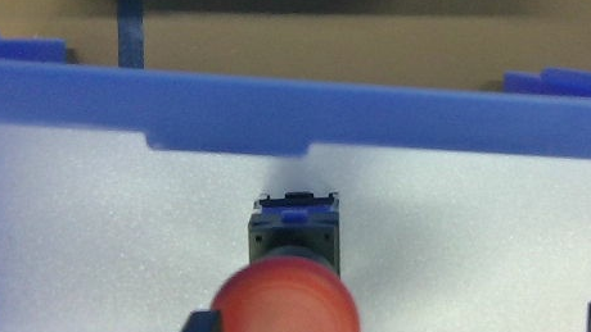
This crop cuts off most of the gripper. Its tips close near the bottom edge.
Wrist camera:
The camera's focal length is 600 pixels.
the red cap near (291, 313) offset from gripper (L/R): Left by 3 centimetres
